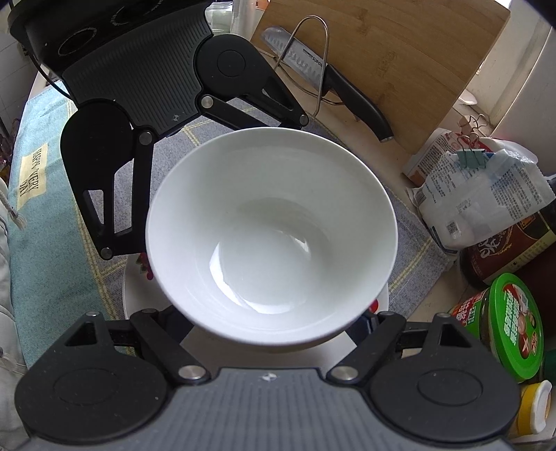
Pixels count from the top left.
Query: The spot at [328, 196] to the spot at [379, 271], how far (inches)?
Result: Best guess: 2 in.
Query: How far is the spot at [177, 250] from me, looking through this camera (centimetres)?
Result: It's 11 cm away.
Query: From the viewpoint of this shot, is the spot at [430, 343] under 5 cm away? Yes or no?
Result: no
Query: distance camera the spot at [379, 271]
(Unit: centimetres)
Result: Looks like 9 cm.
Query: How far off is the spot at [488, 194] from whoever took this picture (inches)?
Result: Approximately 7 in.
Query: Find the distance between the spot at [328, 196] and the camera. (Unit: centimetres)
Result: Estimated at 13 cm.
